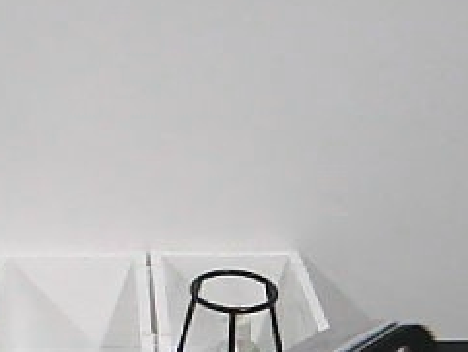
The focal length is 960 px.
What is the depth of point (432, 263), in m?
1.01
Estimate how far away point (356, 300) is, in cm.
101.8
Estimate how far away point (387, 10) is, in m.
0.90
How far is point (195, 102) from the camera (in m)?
0.93
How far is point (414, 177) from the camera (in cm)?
96.1
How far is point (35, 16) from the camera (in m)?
0.89
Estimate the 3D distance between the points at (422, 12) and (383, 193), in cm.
17.8
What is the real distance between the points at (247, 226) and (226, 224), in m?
0.02
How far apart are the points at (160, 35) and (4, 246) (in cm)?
26.4
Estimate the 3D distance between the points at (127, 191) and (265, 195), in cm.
14.0
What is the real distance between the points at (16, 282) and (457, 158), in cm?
46.4
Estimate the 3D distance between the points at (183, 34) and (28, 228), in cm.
24.8
